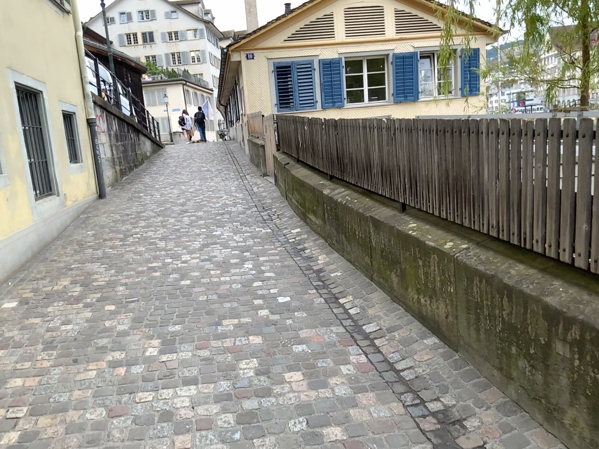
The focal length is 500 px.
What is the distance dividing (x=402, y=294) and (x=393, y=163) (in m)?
0.93

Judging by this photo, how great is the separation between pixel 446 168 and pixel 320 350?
1296mm

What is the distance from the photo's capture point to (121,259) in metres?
4.93

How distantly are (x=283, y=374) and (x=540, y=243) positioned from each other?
147 centimetres

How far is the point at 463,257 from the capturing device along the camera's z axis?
2.56m

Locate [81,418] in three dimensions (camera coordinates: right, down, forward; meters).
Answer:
(-1.01, 0.92, 2.37)

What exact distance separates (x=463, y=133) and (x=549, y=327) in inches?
43.6

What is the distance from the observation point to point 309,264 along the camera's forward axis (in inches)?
177

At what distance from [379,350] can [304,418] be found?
2.49 ft

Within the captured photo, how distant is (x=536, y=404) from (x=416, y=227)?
1266 millimetres

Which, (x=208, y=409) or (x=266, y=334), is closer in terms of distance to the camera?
(x=208, y=409)

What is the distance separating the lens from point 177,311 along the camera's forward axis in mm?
3611

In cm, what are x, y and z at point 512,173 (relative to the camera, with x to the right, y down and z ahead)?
(100, -24, 229)

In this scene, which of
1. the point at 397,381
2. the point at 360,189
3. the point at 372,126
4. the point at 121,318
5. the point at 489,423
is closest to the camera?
the point at 489,423

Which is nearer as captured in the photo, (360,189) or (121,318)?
(121,318)

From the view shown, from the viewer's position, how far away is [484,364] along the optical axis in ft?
8.25

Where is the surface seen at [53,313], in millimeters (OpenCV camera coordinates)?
(-1769, 653, 3660)

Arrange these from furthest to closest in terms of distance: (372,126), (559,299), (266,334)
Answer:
(372,126)
(266,334)
(559,299)

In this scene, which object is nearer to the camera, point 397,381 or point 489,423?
point 489,423

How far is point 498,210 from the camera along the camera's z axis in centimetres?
242

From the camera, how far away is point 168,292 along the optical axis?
398 cm

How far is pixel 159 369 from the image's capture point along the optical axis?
2816mm

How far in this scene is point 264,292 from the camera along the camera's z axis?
392 cm
